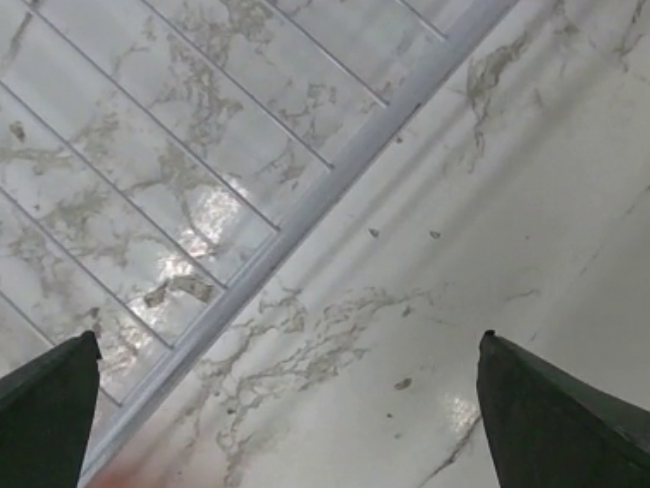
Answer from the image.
the point at (186, 485) z-depth: 27.2 cm
point-to-point distance the point at (270, 186)–the point at (296, 377): 7.6 cm
d(the point at (496, 256), the point at (186, 485)): 15.5 cm
viewer distance to the point at (270, 186): 26.6 cm
